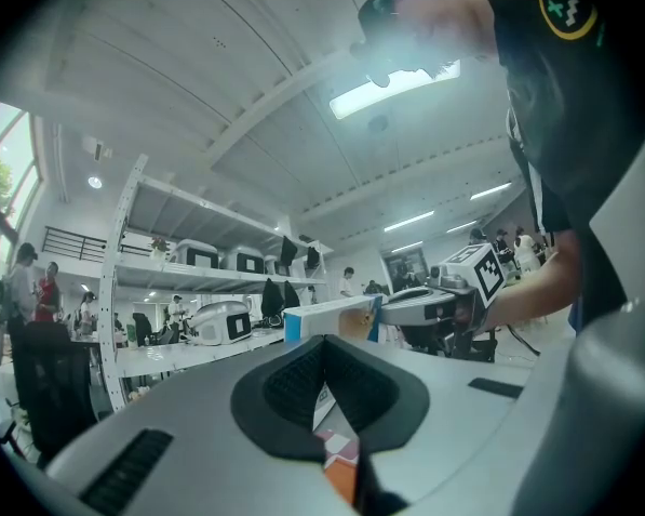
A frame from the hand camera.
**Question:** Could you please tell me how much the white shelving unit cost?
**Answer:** I'm sorry, but the photo doesn't show what the shelving unit cost.

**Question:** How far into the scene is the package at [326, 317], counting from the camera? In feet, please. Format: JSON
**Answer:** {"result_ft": 0.4}

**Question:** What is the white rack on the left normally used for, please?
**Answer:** Storing or displaying items.

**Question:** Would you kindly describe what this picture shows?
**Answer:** A wide-angle view past dark gripper jaws shows a bright indoor space with a white shelving unit, several people in the background, and a person in dark clothing close by on the right holding a device with a black-and-white square marker.

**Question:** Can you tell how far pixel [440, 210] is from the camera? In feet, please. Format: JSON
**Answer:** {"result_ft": 13.1}

